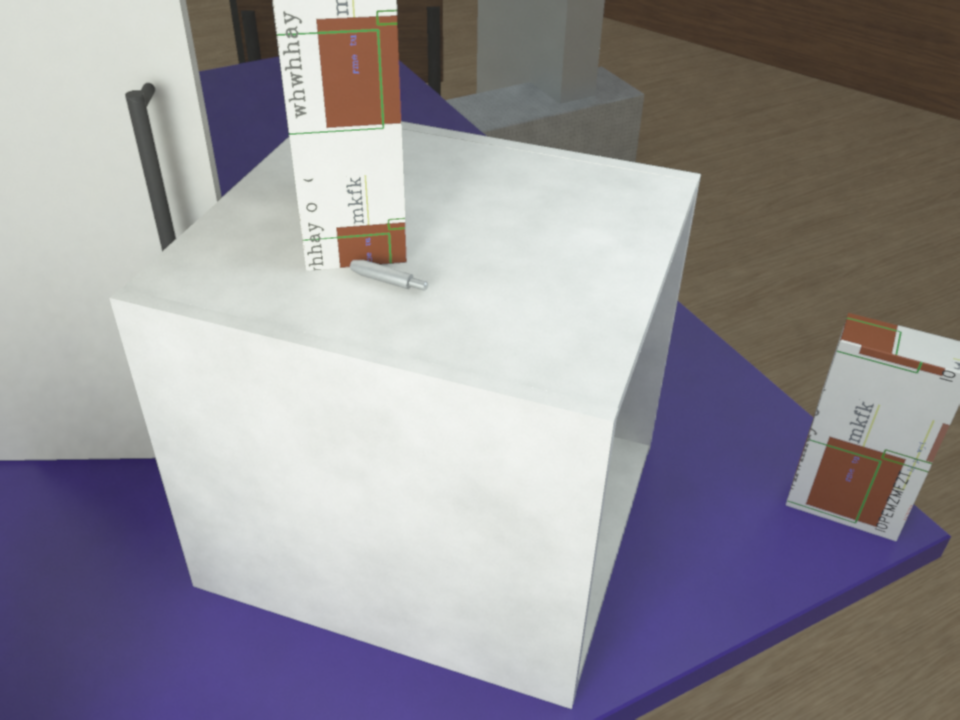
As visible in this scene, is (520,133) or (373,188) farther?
(520,133)

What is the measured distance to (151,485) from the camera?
2.586 feet

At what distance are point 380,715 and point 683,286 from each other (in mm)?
2142

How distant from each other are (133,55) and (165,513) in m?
0.362

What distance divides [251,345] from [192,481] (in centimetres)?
14.9

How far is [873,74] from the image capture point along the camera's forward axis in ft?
11.724

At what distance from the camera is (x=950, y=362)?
65.3cm

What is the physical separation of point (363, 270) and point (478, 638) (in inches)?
10.06

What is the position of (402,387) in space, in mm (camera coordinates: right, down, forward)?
(-41, 15, 504)

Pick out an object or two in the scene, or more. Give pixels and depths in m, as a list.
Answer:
- box [877, 425]: 0.698 m

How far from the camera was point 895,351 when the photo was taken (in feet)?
2.169

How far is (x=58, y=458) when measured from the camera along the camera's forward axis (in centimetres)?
80.5

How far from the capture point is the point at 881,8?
3439 millimetres

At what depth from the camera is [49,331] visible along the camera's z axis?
71.8cm

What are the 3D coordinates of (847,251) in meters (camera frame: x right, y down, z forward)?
(1.077, -0.318, 2.781)

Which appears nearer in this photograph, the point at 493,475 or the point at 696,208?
the point at 493,475

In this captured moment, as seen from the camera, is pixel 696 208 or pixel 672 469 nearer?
pixel 672 469

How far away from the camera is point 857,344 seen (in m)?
0.667
